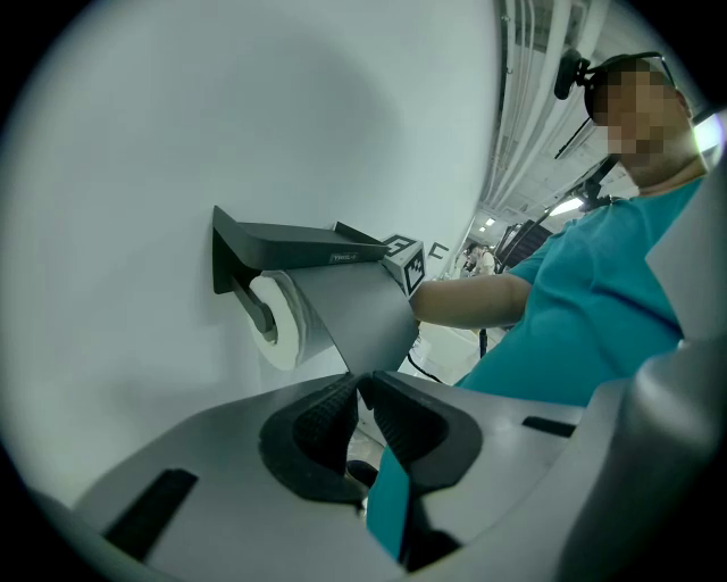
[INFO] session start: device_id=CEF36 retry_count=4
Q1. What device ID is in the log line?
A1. CEF36

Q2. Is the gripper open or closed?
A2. Closed, or nearly so

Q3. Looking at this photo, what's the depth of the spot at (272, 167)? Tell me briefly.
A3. The spot at (272, 167) is at a depth of 14.7 centimeters.

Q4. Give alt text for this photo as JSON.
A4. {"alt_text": "Fisheye view past black gripper fingers of a toilet paper roll on a dark wall-mounted holder, with a person in a teal shirt at the right."}

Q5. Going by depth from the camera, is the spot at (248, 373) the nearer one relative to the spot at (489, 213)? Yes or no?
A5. yes

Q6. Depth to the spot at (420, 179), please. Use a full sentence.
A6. The z-distance from the camera to the spot at (420, 179) is 45.3 centimeters.

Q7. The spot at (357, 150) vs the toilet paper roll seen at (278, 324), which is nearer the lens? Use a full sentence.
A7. Between the spot at (357, 150) and the toilet paper roll seen at (278, 324), the one closer to the camera is the toilet paper roll seen at (278, 324).

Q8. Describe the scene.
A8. A fisheye camera looks past black gripper fingers at a dark holder on a white wall, with a roll of toilet paper hanging from it. At the right, a person in a teal shirt with a device strapped to their head reaches toward the wall. Behind them is a room with exposed pipes and ceiling lights.

